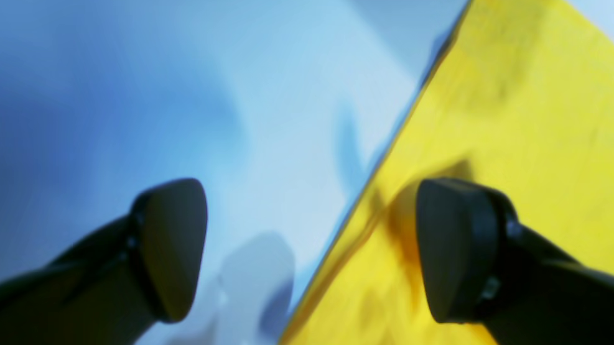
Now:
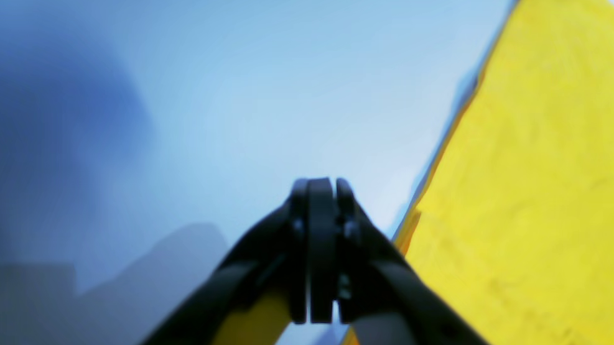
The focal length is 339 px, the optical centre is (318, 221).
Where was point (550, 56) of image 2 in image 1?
[471, 157]
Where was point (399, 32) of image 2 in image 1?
[301, 116]
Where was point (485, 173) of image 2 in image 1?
[394, 283]
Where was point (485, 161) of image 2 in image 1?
[394, 270]
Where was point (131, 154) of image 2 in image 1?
out of view
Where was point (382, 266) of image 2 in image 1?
on the gripper
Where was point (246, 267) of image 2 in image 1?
on the gripper
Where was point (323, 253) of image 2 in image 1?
moved
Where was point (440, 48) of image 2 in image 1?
[347, 138]
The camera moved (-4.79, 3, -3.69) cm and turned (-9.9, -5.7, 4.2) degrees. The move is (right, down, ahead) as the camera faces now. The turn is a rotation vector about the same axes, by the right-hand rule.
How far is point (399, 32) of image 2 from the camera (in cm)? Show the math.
Match in image 1: (301, 116)
Lens distortion: small
Without the rotation = (301, 116) rotated by (9.9, 5.7, -4.2) degrees = (324, 48)
Disparity in x = 324 - 399 = -75 px
Pixels from centre = 324 - 318 = 6 px
Depth = (focal length × move right - pixels from centre × move ahead) / disparity = (339 × (-4.79) - 6 × (-3.69)) / (-75) = (-1623.81 - (-22.14)) / (-75) = -1601.67 / (-75) = 21.4 cm
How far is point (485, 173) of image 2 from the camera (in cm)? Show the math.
Match in image 1: (394, 283)
Lens distortion: small
Without the rotation = (394, 283) rotated by (9.9, 5.7, -4.2) degrees = (431, 218)
Disparity in x = 431 - 485 = -54 px
Pixels from centre = 431 - 318 = 113 px
Depth = (focal length × move right - pixels from centre × move ahead) / disparity = (339 × (-4.79) - 113 × (-3.69)) / (-54) = (-1623.81 - (-416.97)) / (-54) = -1206.84 / (-54) = 22.3 cm
